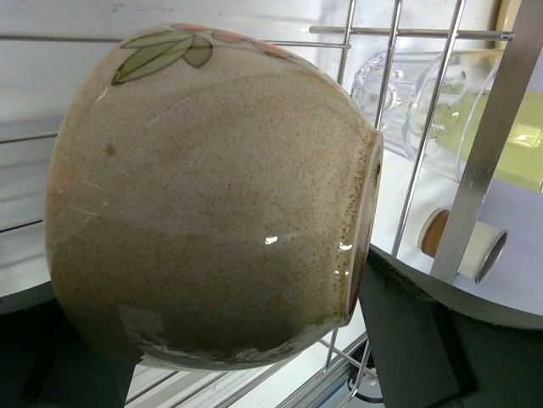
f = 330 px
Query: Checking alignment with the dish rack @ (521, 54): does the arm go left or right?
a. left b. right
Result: b
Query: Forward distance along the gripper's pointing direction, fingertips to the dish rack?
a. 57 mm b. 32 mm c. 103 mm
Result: a
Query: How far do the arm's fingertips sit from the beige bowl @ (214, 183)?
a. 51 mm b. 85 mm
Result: b
